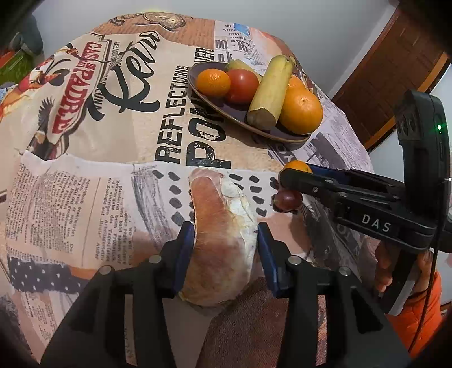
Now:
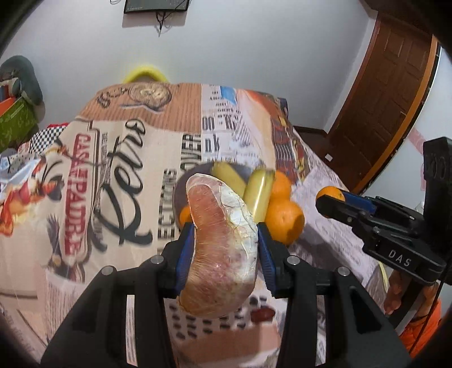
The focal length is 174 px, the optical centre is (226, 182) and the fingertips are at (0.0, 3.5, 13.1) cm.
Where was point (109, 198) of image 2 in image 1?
[117, 78]
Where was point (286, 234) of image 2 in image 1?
[306, 117]
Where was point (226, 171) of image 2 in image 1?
[241, 64]
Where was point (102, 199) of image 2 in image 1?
[109, 77]
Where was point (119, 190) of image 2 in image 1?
[128, 73]
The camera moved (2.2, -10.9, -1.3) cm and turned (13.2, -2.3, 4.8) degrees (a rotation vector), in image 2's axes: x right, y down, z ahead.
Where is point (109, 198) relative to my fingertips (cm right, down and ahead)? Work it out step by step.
Same point in image 1: (117, 78)
Lens distortion: too large to triangulate
Depth ≈ 21.1 cm
Right of the camera ≈ -17.0 cm
Down from the camera ≈ 2.4 cm
Offset = (right, down, depth) − fingertips = (-17.0, 2.4, 21.1) − (0.0, 3.5, 13.1) = (-17.0, -1.1, 8.0) cm
Between the fingers? no
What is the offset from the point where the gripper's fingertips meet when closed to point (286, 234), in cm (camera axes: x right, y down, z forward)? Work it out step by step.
Same point in image 1: (306, 117)
Lens distortion: too large to triangulate
Depth ≈ 20.5 cm
Right of the camera ≈ 7.6 cm
Down from the camera ≈ 6.6 cm
Offset = (right, down, depth) − fingertips = (7.6, 6.6, 20.5) − (0.0, 3.5, 13.1) = (7.6, 3.1, 7.4) cm
Between the fingers? no
